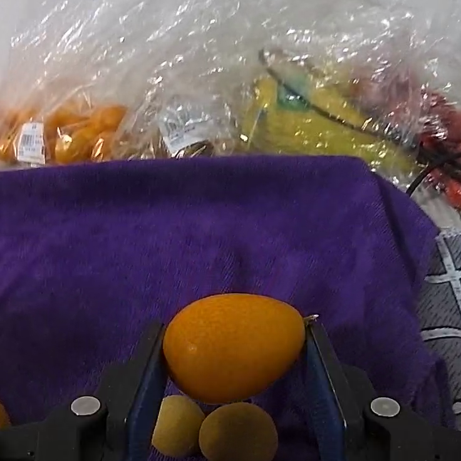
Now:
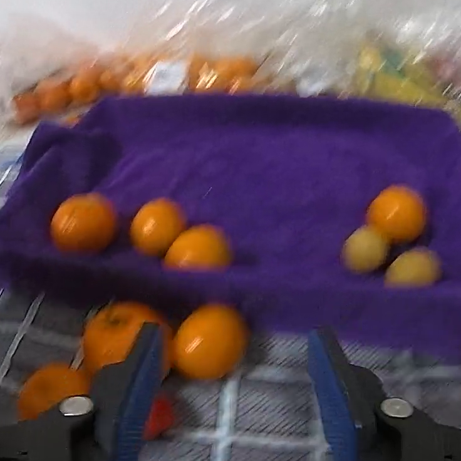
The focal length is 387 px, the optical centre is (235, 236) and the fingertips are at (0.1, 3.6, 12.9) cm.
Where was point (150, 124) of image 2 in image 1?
out of view
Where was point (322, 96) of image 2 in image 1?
[194, 153]
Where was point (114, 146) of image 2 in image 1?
out of view
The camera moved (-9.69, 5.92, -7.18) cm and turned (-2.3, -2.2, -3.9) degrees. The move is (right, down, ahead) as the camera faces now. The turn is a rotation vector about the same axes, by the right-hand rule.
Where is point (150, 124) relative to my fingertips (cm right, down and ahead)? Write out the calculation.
Same point in image 1: out of view, so can't triangulate
Depth by eye: about 34.4 cm
Right of the camera: about -7.9 cm
Down from the camera: about -10.4 cm
Offset = (right, down, depth) - fingertips = (-7.9, -10.4, 34.4) - (0.1, 3.6, 12.9) = (-8.0, -14.0, 21.5) cm
Between the fingers? no
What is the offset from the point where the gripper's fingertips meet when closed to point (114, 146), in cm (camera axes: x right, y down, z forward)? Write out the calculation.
Same point in image 1: out of view, so can't triangulate
Depth by eye: about 32.9 cm
Right of the camera: about -10.9 cm
Down from the camera: about -8.1 cm
Offset = (right, down, depth) - fingertips = (-10.9, -8.1, 32.9) - (0.1, 3.6, 12.9) = (-11.0, -11.7, 20.0) cm
Between the fingers? no
